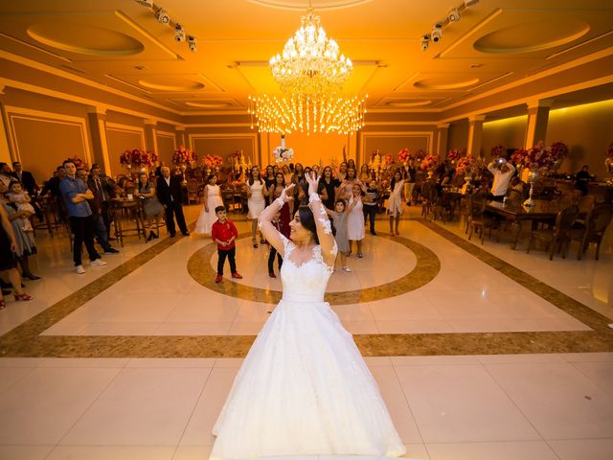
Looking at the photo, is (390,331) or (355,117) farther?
(355,117)

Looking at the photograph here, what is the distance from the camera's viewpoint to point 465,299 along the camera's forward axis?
443 cm

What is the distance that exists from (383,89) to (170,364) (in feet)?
34.0

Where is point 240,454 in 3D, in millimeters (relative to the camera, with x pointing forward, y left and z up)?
(2002, 392, -1344)

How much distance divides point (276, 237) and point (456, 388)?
1988 millimetres

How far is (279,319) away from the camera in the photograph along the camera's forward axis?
2.09 m

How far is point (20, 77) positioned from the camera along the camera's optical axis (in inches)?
276

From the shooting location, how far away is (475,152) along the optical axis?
13211 millimetres

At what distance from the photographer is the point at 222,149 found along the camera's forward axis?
55.2ft

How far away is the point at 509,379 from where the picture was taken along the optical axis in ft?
9.32

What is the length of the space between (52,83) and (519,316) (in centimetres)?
1039

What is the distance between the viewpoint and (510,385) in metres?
2.77

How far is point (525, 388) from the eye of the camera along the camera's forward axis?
108 inches

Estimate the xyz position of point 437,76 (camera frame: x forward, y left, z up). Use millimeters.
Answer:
(8922, -3485, 4098)

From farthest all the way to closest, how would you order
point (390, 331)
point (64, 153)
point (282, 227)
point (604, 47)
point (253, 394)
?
point (64, 153) > point (604, 47) > point (282, 227) > point (390, 331) > point (253, 394)

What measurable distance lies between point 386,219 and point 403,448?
771 cm

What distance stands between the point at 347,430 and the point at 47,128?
10031 mm

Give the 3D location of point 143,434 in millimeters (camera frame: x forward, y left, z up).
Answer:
(2320, 1132, -1418)

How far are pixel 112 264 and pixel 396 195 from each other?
581 cm

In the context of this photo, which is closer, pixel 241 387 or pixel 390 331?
pixel 241 387

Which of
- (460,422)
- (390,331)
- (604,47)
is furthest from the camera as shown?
(604,47)

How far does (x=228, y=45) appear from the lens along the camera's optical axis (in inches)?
247

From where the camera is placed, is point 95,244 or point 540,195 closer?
point 95,244
